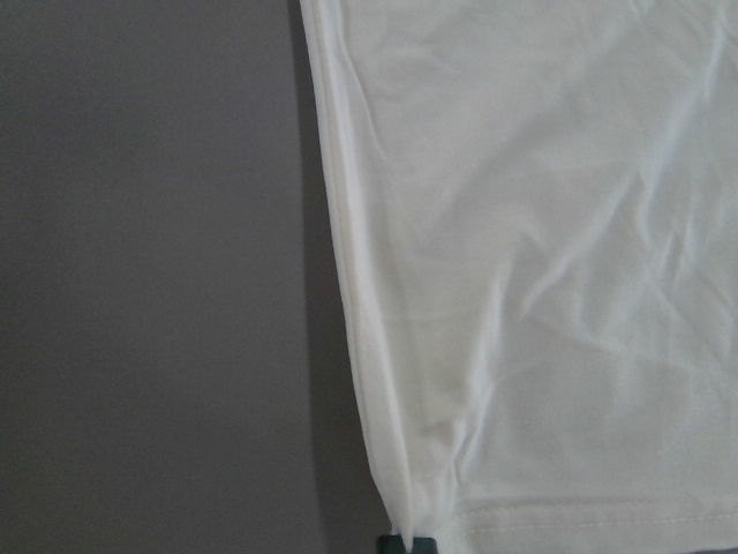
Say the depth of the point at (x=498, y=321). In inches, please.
7.5 in

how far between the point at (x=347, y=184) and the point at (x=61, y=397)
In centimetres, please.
11.7 cm

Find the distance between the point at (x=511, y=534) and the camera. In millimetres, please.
185 mm

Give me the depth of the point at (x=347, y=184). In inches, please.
7.4 in

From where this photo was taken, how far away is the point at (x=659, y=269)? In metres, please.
0.199 m

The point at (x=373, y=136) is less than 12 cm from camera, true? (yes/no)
no

